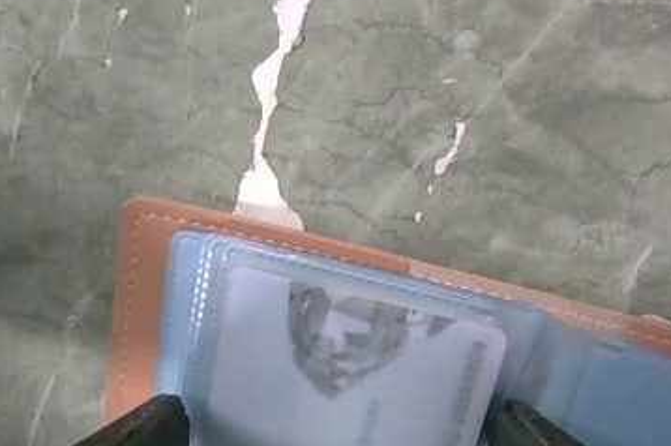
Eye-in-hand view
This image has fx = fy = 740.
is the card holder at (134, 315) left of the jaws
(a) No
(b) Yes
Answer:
(b) Yes
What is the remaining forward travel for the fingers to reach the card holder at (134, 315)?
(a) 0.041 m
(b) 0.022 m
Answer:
(b) 0.022 m
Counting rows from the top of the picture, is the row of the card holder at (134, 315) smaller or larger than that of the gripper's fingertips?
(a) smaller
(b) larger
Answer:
(a) smaller
